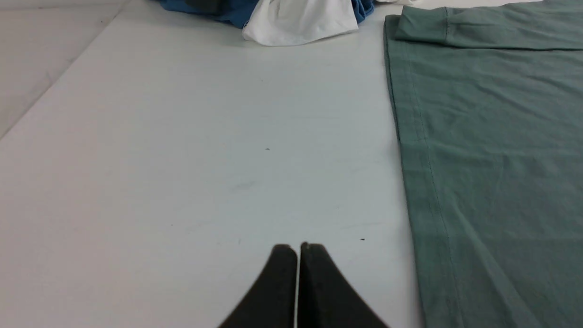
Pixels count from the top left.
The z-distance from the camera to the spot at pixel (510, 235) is 0.276 meters.
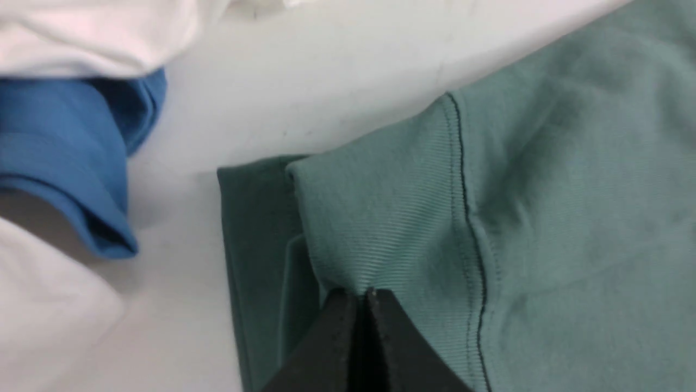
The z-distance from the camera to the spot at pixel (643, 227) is 0.162 meters.
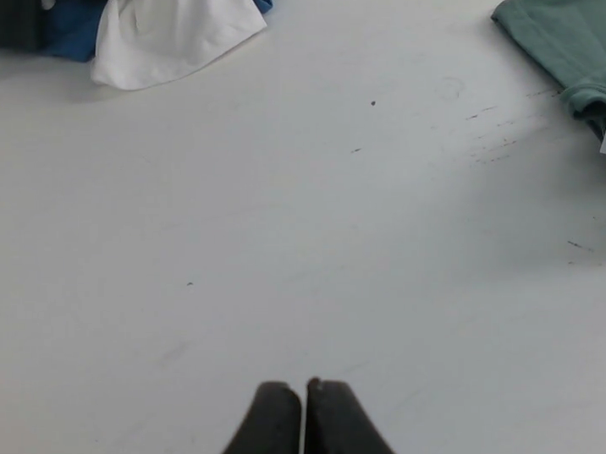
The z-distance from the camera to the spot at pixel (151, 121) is 0.570 meters.
